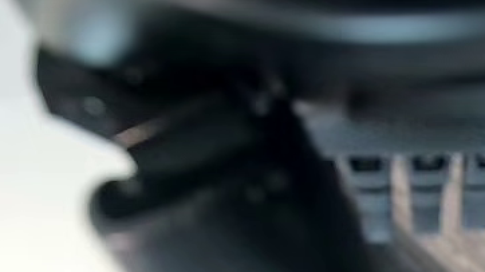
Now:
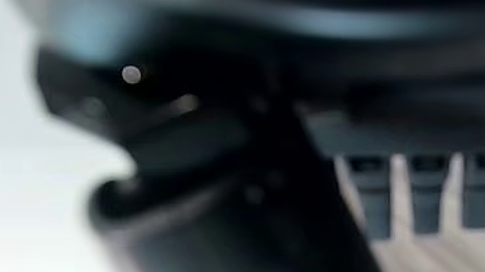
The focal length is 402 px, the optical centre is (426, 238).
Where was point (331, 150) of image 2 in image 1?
on the gripper
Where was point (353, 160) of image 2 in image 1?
on the gripper
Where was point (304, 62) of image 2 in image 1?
on the gripper
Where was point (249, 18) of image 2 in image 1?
on the gripper
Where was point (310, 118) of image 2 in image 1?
on the gripper
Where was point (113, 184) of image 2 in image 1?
on the gripper
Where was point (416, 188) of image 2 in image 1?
on the gripper
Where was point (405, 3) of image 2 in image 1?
on the gripper
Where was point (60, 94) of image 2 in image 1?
on the gripper
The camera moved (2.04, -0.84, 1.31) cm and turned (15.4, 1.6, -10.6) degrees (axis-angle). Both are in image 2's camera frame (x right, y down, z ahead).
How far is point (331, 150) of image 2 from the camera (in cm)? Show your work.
In image 1: it moves with the camera, so can't triangulate
Estimated depth ≈ 8.6 cm
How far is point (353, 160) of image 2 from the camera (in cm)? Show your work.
In image 1: it moves with the camera, so can't triangulate
Estimated depth ≈ 12.4 cm
